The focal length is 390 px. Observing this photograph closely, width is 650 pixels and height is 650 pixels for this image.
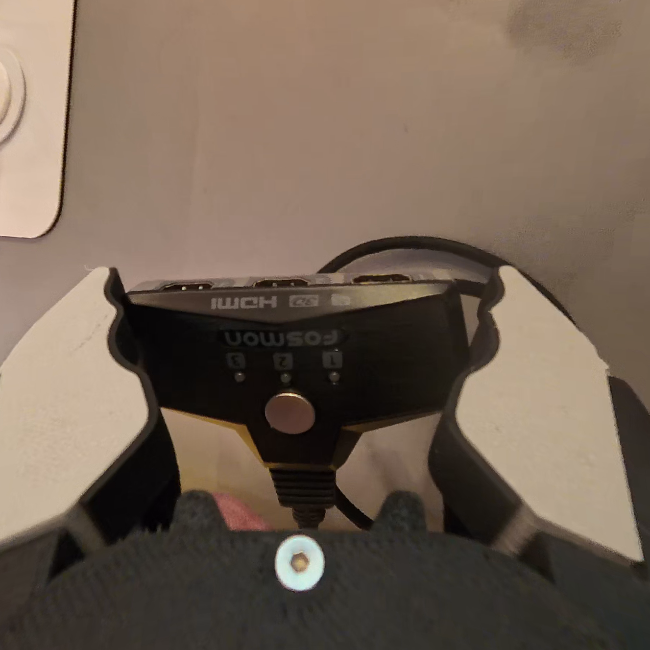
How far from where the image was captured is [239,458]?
264 millimetres

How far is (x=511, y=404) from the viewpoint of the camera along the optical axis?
78 mm

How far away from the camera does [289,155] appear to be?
0.237 metres

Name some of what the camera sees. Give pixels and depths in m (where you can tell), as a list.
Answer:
- black cable [407,246]
- black HDMI switch [293,358]: 0.105 m
- grey bench [290,98]: 0.234 m

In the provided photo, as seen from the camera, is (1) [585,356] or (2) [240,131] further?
(2) [240,131]

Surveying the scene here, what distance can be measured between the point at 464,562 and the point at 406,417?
2.38 inches

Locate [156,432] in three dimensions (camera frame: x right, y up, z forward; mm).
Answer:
(-30, -19, 71)

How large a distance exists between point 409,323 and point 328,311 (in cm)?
2.0

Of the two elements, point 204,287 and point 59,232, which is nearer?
point 204,287

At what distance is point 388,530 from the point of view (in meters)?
0.059

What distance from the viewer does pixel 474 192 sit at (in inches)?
8.30

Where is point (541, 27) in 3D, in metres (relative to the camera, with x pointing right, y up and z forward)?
(0.110, 0.153, 0.195)

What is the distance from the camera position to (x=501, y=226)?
8.23 inches

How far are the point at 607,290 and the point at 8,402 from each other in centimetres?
23.6

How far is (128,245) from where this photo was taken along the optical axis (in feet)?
0.906

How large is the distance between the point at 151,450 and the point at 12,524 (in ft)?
0.067

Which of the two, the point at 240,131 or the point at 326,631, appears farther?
the point at 240,131

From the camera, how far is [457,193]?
0.699 feet
